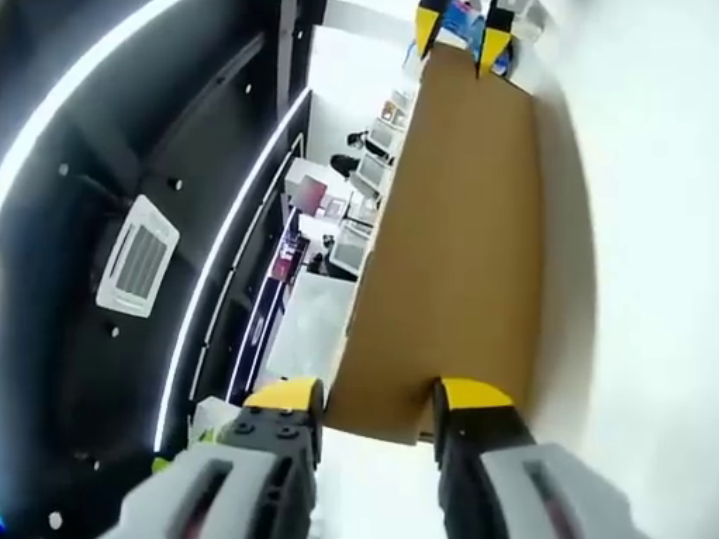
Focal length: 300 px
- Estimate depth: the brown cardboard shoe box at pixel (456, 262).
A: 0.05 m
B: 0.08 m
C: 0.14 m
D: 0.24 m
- C
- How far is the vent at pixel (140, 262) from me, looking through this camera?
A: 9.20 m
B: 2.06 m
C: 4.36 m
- B
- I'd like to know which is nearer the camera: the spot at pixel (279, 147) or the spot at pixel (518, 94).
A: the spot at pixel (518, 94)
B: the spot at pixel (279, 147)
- A
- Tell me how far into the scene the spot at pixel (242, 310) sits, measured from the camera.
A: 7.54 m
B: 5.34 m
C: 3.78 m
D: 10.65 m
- B
